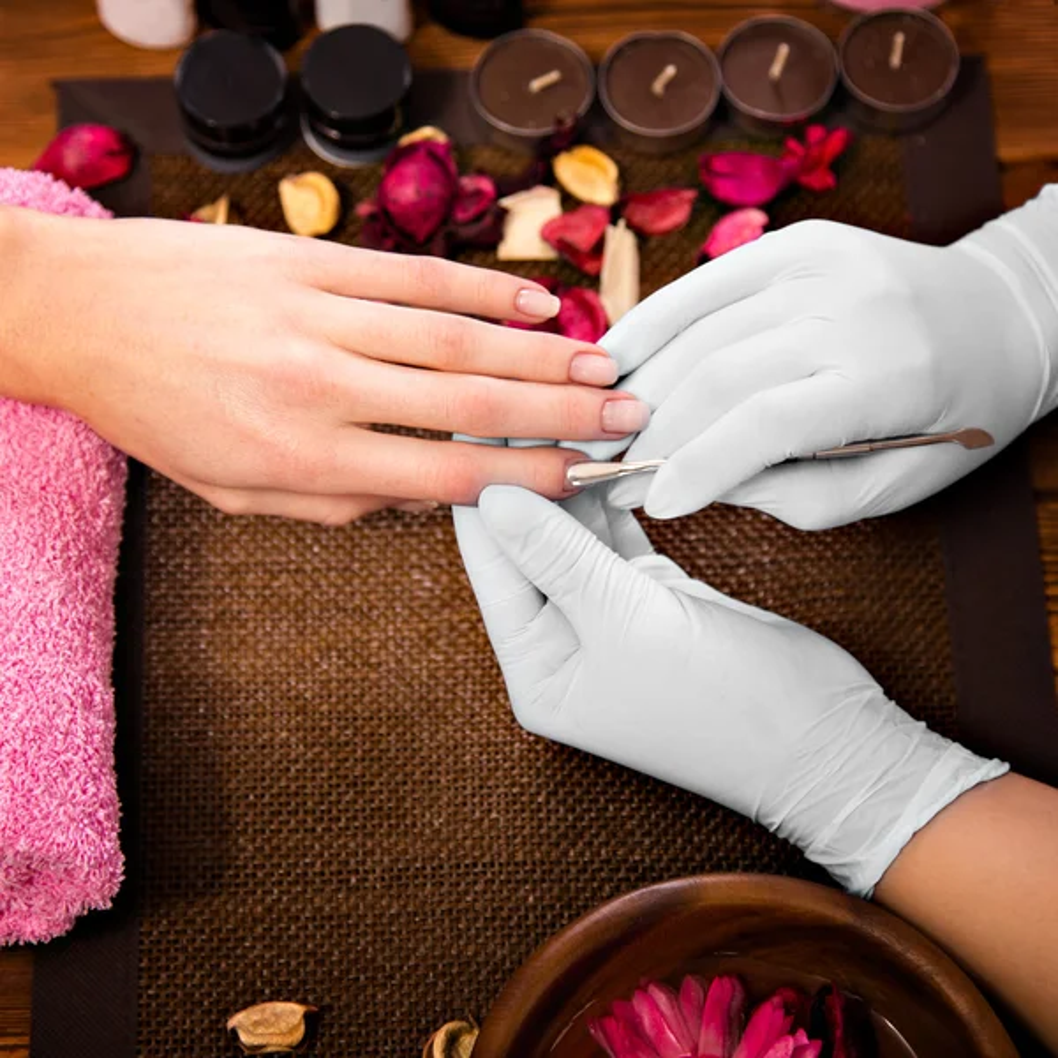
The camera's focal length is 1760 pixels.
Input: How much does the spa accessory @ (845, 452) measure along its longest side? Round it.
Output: about 0.13 meters
